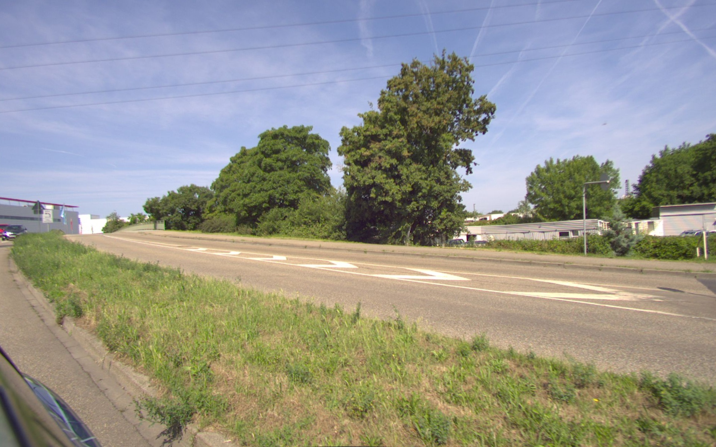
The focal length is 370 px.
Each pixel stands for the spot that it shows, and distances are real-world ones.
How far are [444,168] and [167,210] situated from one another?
39925mm

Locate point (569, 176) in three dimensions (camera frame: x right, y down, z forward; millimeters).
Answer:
(26881, -5595, 46168)

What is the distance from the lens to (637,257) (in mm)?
13526

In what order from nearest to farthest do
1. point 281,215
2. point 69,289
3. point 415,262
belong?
1. point 69,289
2. point 415,262
3. point 281,215

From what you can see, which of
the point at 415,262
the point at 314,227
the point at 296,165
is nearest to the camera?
the point at 415,262

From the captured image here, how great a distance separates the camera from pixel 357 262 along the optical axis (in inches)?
503

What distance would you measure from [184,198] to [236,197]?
19844 millimetres

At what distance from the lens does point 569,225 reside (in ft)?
137

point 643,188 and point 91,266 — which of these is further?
point 643,188

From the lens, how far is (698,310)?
19.2 ft

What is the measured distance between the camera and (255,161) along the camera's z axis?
34.2 m

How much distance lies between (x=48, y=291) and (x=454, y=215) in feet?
59.8

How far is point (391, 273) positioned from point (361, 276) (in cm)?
94

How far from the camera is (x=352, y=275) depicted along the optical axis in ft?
31.3

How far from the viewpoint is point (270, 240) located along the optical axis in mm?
23080

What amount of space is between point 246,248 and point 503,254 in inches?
474

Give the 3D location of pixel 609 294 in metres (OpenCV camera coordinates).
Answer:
(4.90, 1.34, 7.09)

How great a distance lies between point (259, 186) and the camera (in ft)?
106

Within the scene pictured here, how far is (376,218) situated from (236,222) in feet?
48.9

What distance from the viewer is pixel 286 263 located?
40.2ft

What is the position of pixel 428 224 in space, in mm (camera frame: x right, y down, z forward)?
(4758, 116, 23333)

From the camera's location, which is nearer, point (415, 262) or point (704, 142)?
point (415, 262)

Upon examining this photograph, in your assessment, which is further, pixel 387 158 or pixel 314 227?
pixel 314 227
